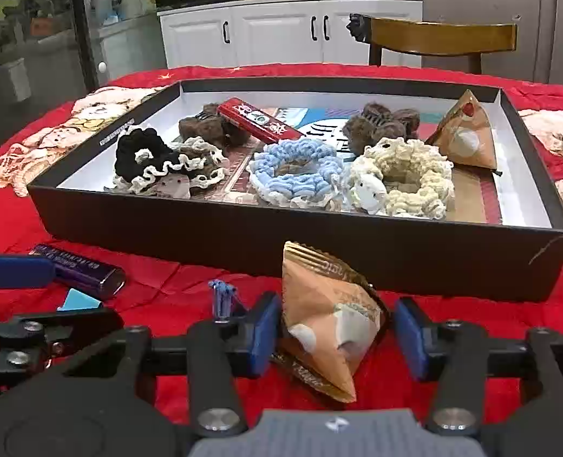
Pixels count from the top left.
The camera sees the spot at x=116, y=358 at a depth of 3 in.
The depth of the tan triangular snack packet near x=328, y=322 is 5 in.
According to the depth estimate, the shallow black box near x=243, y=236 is 8 in from the camera.
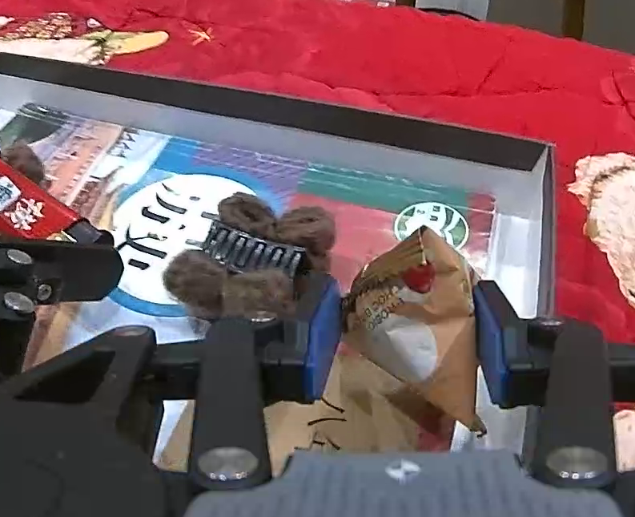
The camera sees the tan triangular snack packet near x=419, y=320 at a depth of 5 in.
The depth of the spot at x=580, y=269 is 9 in.
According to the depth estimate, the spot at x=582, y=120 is 12 in from the camera.
